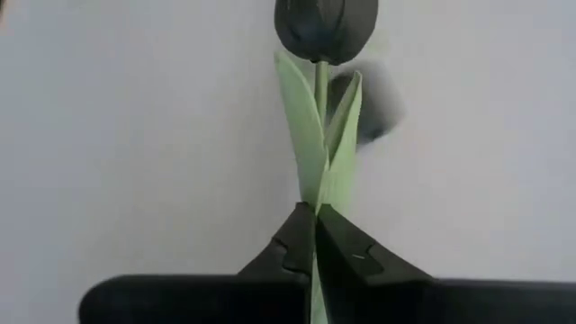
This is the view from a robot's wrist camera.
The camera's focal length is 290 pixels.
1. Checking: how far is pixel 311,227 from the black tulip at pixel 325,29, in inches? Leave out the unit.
2.9
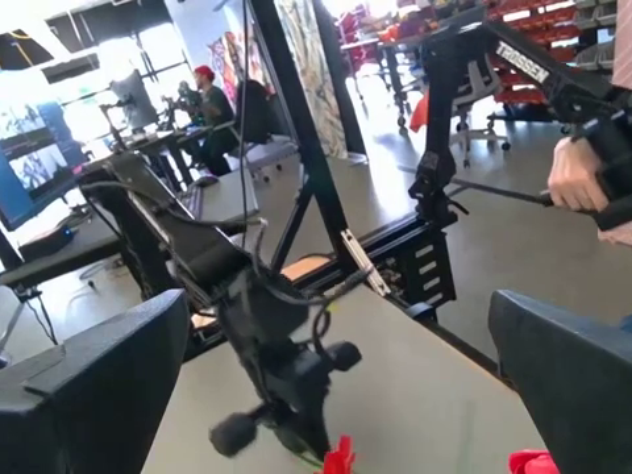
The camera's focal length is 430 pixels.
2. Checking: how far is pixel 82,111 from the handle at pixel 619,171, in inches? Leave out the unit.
176.3
